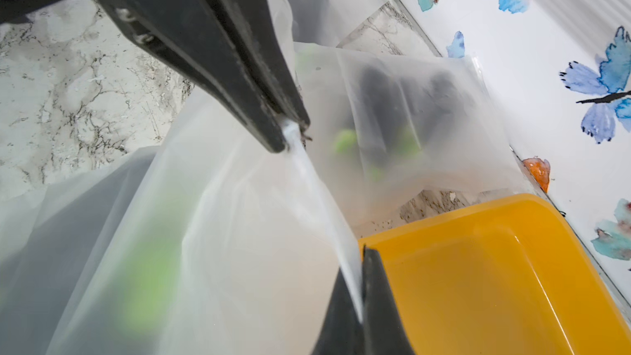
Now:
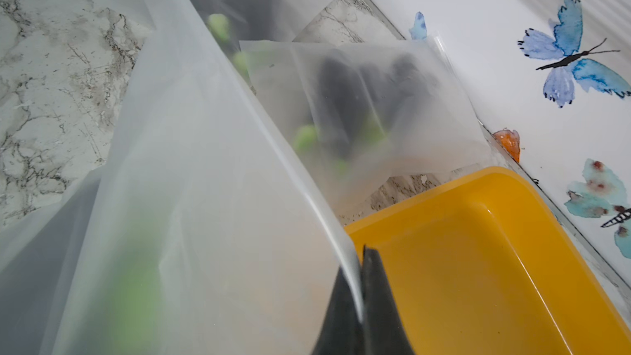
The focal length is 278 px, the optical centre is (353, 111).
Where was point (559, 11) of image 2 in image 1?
[608, 48]
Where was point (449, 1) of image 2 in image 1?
[492, 25]
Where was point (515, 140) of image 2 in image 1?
[545, 170]
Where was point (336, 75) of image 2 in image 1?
[378, 84]
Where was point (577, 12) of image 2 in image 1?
[627, 51]
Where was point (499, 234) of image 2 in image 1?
[524, 262]
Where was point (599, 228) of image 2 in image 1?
[627, 271]
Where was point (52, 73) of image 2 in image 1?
[122, 53]
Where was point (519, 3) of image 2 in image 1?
[566, 35]
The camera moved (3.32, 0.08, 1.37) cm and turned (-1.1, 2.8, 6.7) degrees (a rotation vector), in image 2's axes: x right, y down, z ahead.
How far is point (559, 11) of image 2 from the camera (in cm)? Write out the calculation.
Match in image 1: (608, 48)
Lens distortion: small, but non-square pixels can throw off triangulation
Estimated depth ≈ 35.0 cm
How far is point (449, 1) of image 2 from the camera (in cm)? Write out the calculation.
Match in image 1: (492, 25)
Lens distortion: small, but non-square pixels can throw off triangulation
Estimated depth ≈ 45.6 cm
